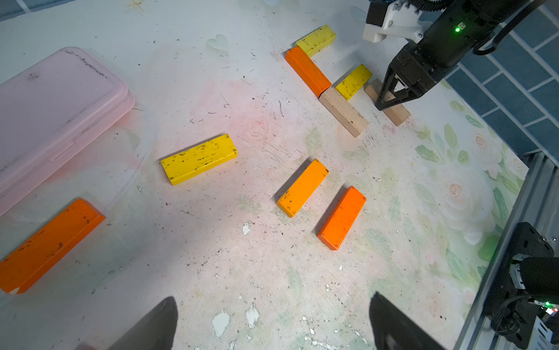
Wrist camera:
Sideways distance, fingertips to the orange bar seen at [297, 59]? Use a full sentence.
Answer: The horizontal offset in the image from the tool tip to the orange bar seen at [297, 59] is 40 mm to the right.
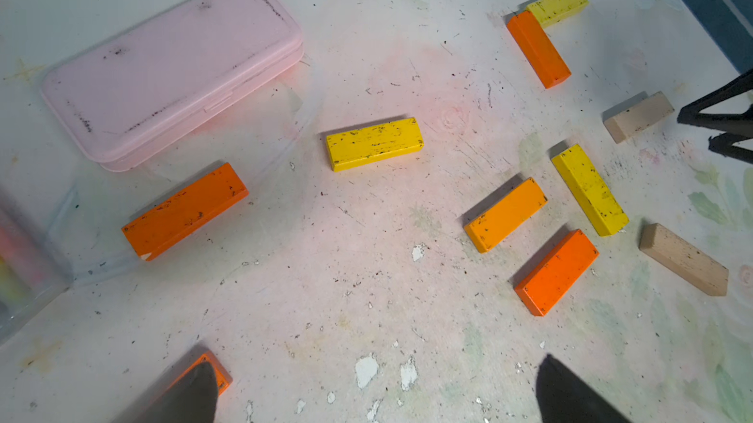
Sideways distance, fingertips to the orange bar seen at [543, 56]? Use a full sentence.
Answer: The horizontal offset in the image from the tool tip to the orange bar seen at [543, 56] is 187 mm to the right.
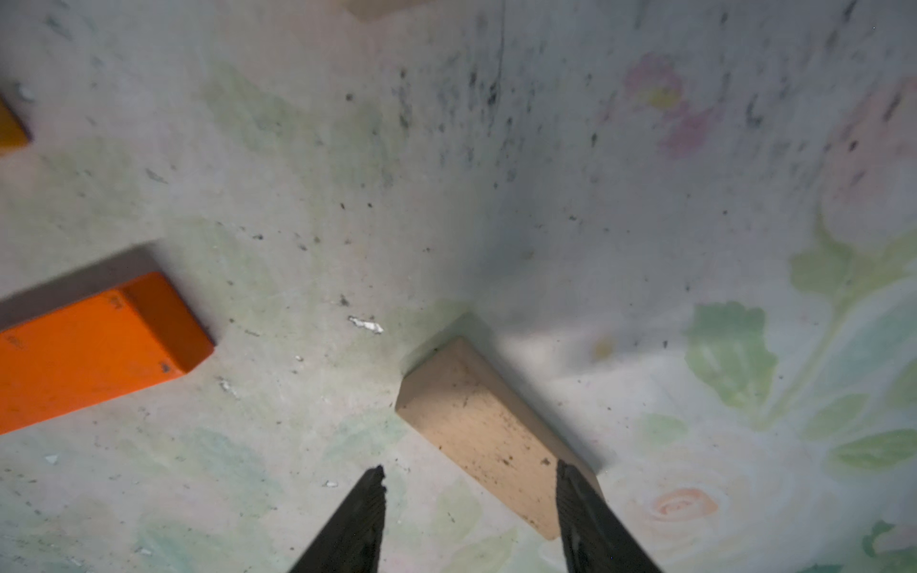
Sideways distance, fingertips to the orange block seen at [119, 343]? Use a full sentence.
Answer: The horizontal offset in the image from the tool tip to the orange block seen at [119, 343] is 102 mm to the left.
